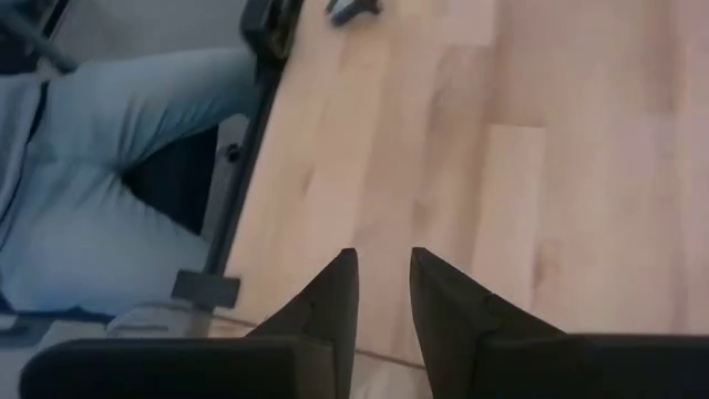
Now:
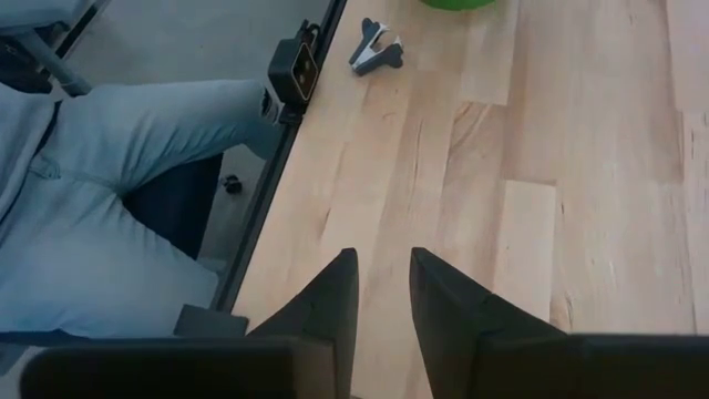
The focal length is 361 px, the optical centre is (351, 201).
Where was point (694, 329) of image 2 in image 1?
[682, 263]
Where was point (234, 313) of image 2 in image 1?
[226, 274]
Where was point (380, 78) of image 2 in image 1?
[359, 26]
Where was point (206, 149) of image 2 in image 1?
[201, 122]
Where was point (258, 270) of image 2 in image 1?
[246, 234]
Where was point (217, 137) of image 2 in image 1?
[212, 110]
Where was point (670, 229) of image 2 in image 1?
[663, 164]
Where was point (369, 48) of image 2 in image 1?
out of view
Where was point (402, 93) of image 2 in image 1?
[382, 42]
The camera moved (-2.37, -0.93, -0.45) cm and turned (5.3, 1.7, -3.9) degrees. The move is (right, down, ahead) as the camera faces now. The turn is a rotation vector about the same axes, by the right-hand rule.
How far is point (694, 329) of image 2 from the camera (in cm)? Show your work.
In image 1: (682, 263)
Lens distortion: small
With the camera's turn undone = (682, 263) rotated by (-5.3, -1.7, 3.9) degrees = (664, 318)
Shift in x = 664 - 694 = -30 px
Pixels from centre = 664 - 351 = 313 px
Depth = (focal length * move right - pixels from centre * move ahead) / shift = (361 * (-2.37) - 313 * (-0.45)) / (-30) = (-855.57 - (-140.85)) / (-30) = -714.72 / (-30) = 23.8 cm
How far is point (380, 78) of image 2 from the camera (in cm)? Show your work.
In image 1: (359, 26)
Lens distortion: small
With the camera's turn undone = (359, 26) rotated by (-5.3, -1.7, 3.9) degrees = (358, 66)
Shift in x = 358 - 380 = -22 px
Pixels from centre = 358 - 351 = 7 px
Depth = (focal length * move right - pixels from centre * move ahead) / shift = (361 * (-2.37) - 7 * (-0.45)) / (-22) = (-855.57 - (-3.15)) / (-22) = -852.42 / (-22) = 38.7 cm
